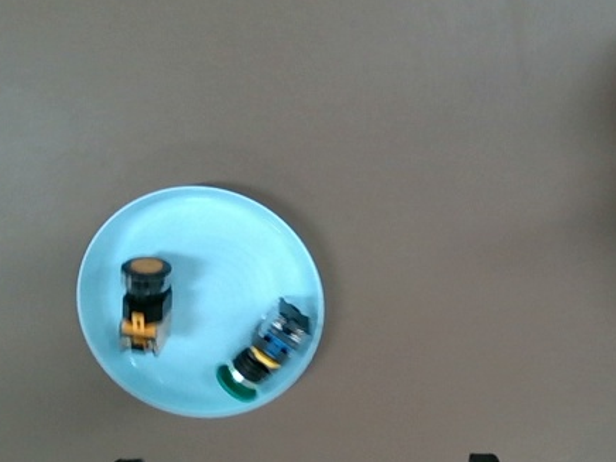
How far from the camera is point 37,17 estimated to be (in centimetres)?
39.9

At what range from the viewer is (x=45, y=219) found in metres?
0.429

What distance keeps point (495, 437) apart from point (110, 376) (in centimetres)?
33.0

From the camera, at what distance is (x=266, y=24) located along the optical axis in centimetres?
39.6

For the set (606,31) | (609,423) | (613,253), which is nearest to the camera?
(606,31)

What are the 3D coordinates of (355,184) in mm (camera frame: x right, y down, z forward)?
(36, -35, 417)

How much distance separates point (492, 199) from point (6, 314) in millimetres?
393

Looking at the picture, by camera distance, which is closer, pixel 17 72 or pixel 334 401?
pixel 17 72

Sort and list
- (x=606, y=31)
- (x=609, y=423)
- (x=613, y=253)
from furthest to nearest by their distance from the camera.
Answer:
(x=609, y=423), (x=613, y=253), (x=606, y=31)

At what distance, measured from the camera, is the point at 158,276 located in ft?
1.298

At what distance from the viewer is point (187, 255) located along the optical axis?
430 millimetres

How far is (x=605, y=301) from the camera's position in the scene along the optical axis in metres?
0.431

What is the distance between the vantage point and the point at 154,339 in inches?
16.11

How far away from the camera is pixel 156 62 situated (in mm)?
403

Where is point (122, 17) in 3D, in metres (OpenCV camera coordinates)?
(-0.129, -0.148, 0.398)

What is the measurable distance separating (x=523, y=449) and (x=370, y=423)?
139 millimetres

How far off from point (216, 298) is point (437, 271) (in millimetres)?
176

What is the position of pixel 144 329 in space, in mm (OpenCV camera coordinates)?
(-119, 73, 406)

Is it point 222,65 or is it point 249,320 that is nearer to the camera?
point 222,65

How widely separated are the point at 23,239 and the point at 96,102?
12.1 centimetres

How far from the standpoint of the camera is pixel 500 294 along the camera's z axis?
16.99 inches

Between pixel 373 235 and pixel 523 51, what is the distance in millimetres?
173

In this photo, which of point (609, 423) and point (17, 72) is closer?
point (17, 72)
